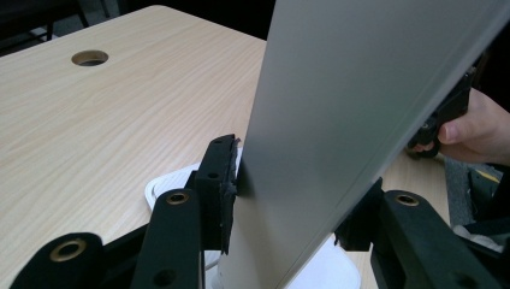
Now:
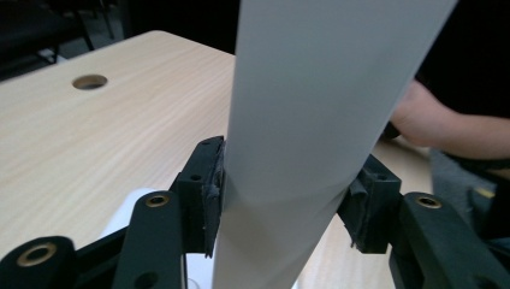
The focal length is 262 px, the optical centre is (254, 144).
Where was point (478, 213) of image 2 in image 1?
[478, 196]
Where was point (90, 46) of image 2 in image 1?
[85, 23]
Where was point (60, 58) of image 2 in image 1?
[54, 36]
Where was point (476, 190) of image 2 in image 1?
[477, 172]
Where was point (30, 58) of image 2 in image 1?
[23, 37]
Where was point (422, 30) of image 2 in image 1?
moved
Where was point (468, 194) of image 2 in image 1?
[468, 175]
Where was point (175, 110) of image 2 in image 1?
[180, 87]
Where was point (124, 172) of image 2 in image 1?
[131, 151]
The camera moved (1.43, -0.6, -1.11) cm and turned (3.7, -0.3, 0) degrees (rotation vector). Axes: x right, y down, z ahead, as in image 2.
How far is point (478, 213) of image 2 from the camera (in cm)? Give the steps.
Same point in image 1: (478, 196)
Lens distortion: small
With the camera's turn undone = (478, 196) rotated by (-3.7, 0.3, 0) degrees = (484, 214)
Disparity in x = 484 - 478 = 6 px, too small to triangulate
Depth ≈ 116.7 cm
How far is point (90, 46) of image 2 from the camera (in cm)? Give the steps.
Same point in image 1: (85, 23)
Lens distortion: small
With the camera's turn undone = (85, 23) rotated by (-3.7, 0.3, 0) degrees = (91, 43)
Disparity in y = 43 - 46 = -3 px, too small to triangulate
Depth ≈ 118.9 cm
